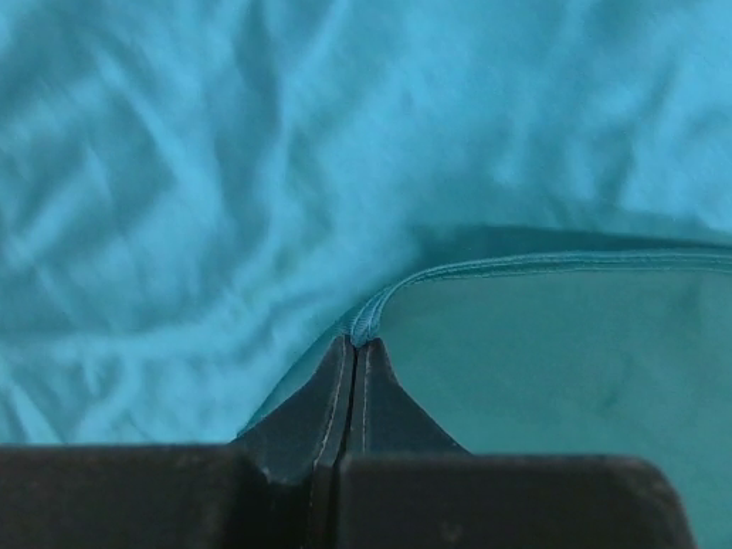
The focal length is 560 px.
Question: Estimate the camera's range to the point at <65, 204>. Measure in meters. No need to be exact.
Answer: 0.21 m

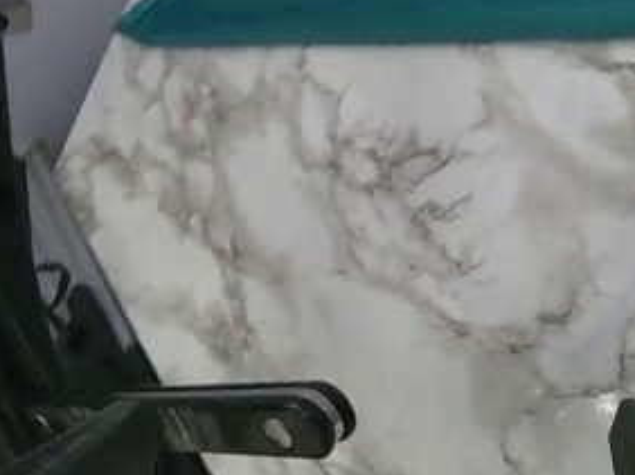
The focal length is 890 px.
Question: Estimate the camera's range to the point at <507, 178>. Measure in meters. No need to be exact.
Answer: 0.38 m

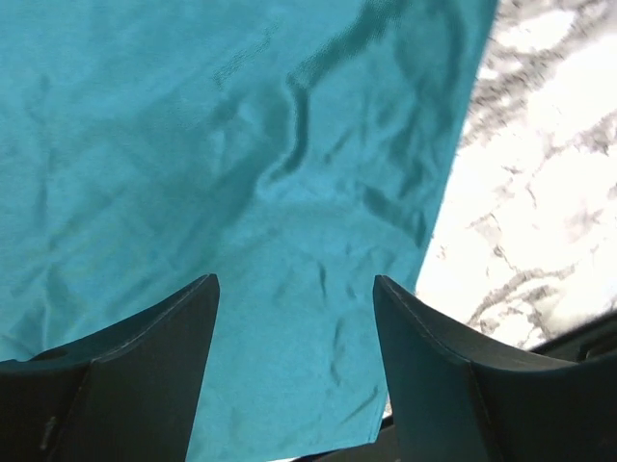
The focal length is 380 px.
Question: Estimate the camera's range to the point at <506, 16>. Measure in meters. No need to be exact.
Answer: 0.26 m

